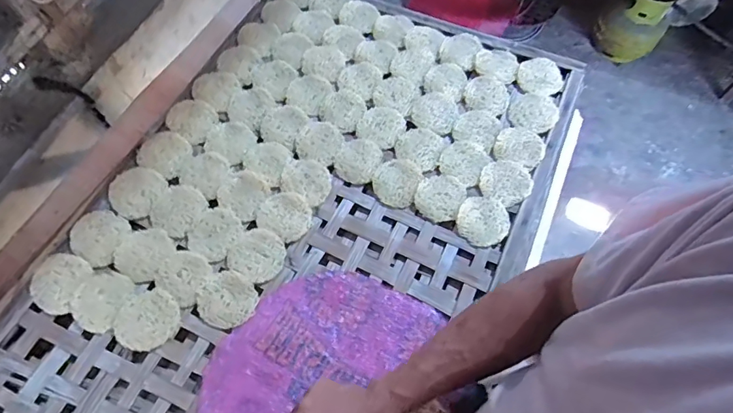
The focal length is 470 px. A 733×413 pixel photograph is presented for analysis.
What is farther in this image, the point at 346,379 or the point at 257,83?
the point at 257,83

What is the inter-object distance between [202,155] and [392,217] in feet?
1.020

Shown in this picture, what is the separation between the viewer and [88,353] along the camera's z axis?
607 mm

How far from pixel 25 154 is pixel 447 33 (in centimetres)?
73.5

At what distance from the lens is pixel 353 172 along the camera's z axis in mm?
727

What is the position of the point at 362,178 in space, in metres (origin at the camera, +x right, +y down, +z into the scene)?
(-0.006, -0.043, 0.726)

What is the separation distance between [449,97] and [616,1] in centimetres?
123.8

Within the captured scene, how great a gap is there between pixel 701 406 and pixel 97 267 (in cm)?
68.0

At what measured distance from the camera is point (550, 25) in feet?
5.798

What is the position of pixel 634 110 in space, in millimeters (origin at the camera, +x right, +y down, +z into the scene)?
(907, -326, 1589)

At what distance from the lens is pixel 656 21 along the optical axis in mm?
1546

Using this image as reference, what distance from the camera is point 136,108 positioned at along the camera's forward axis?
0.821 m

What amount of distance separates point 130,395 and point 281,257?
254mm

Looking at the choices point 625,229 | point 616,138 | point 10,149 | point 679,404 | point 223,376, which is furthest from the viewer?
point 616,138

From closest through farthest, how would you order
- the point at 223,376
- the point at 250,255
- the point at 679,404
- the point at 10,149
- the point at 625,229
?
the point at 679,404 < the point at 625,229 < the point at 223,376 < the point at 250,255 < the point at 10,149

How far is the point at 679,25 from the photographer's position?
164.1 cm

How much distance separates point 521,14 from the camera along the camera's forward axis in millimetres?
1775

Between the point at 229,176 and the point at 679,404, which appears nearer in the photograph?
the point at 679,404

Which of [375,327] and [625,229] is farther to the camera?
[375,327]

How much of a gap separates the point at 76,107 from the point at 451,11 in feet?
4.980

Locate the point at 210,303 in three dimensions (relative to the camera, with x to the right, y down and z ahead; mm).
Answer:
(-212, 131, 636)

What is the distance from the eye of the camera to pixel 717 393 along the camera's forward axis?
21.3 centimetres

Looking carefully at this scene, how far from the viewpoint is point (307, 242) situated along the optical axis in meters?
0.689
